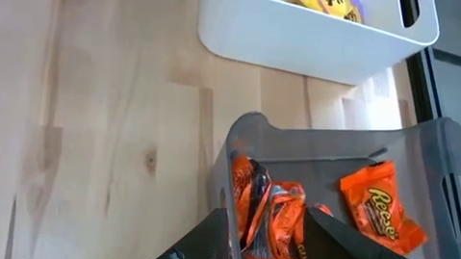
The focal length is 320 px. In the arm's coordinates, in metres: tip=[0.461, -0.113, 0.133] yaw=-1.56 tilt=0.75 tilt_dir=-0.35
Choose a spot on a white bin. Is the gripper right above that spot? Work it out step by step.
White bin: pixel (269, 33)
Spot straight below the gripper: (201, 253)
Gap right in the picture ~ 0.034 m
Gap up in the picture ~ 0.159 m
Picture right, in the arm's axes = (cos(yaw), sin(yaw)) = (cos(-1.56), sin(-1.56)) = (0.011, -1.000)
Picture up, in the arm's axes = (-sin(yaw), cos(yaw)) = (1.000, 0.011)
Move = gap right * picture right + gap up * picture up = 0.034 * (0.011, -1.000) + 0.159 * (1.000, 0.011) = (0.159, -0.032) m
Target = tip + move = (0.461, -0.113) + (0.159, -0.032) = (0.620, -0.145) m
Length of the move = sqrt(0.159**2 + (-0.032)**2) = 0.162 m
Lined up (within 0.02 m)? 0.162 >= 0.02, so no
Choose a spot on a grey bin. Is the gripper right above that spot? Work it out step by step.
Grey bin: pixel (310, 157)
Spot straight below the gripper: (201, 253)
Gap right in the picture ~ 0.086 m
Gap up in the picture ~ 0.079 m
Picture right, in the arm's axes = (cos(yaw), sin(yaw)) = (cos(-1.56), sin(-1.56)) = (0.011, -1.000)
Picture up, in the arm's axes = (-sin(yaw), cos(yaw)) = (1.000, 0.011)
Move = gap right * picture right + gap up * picture up = 0.086 * (0.011, -1.000) + 0.079 * (1.000, 0.011) = (0.080, -0.085) m
Target = tip + move = (0.461, -0.113) + (0.080, -0.085) = (0.541, -0.198) m
Length of the move = sqrt(0.080**2 + (-0.085)**2) = 0.117 m
Lined up (within 0.02 m)? 0.117 >= 0.02, so no
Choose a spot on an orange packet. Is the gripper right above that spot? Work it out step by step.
Orange packet: pixel (368, 187)
Spot straight below the gripper: (201, 253)
Gap right in the picture ~ 0.139 m
Gap up in the picture ~ 0.057 m
Picture right, in the arm's axes = (cos(yaw), sin(yaw)) = (cos(-1.56), sin(-1.56)) = (0.011, -1.000)
Picture up, in the arm's axes = (-sin(yaw), cos(yaw)) = (1.000, 0.011)
Move = gap right * picture right + gap up * picture up = 0.139 * (0.011, -1.000) + 0.057 * (1.000, 0.011) = (0.059, -0.138) m
Target = tip + move = (0.461, -0.113) + (0.059, -0.138) = (0.520, -0.251) m
Length of the move = sqrt(0.059**2 + (-0.138)**2) = 0.150 m
Lined up (within 0.02 m)? 0.150 >= 0.02, so no
